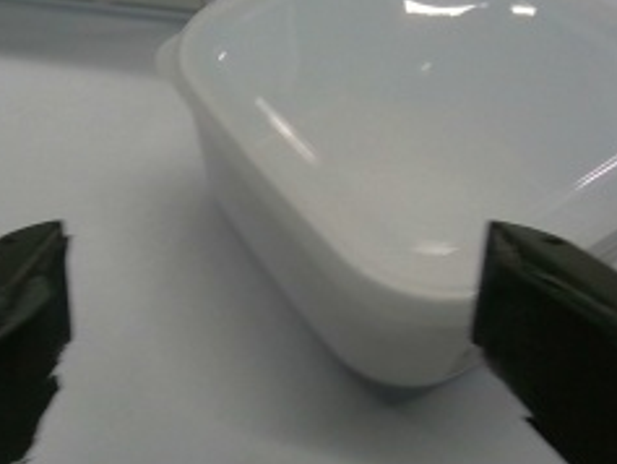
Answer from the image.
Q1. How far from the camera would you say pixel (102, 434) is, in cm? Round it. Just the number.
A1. 16

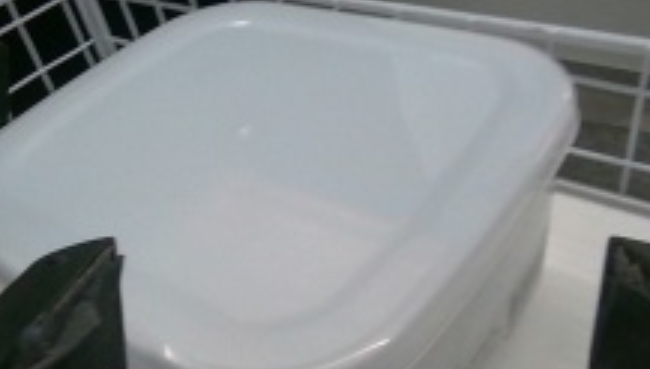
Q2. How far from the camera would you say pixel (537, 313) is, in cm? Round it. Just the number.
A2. 18

